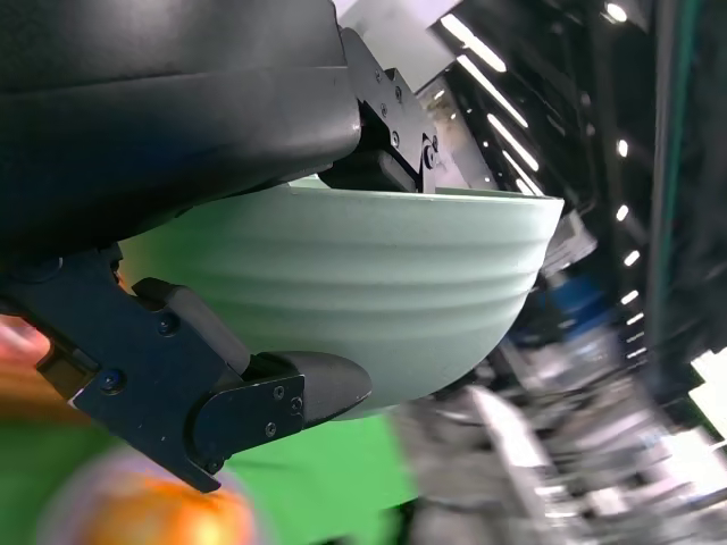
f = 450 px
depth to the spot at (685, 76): 3.441 m
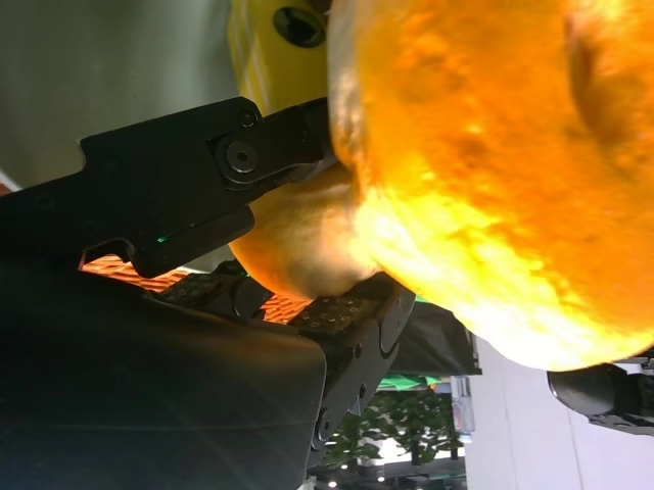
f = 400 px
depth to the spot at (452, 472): 5.384 m
